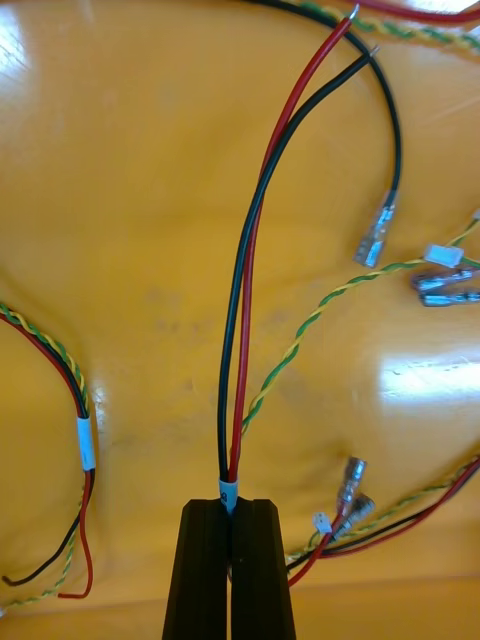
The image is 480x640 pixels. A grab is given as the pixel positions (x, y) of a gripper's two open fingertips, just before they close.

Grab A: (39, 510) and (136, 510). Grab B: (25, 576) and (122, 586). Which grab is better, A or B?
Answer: A

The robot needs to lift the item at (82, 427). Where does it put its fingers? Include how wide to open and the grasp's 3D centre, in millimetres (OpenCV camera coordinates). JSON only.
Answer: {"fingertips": [[53, 507], [120, 511]], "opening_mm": 27, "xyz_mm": [-59, 78, 160]}

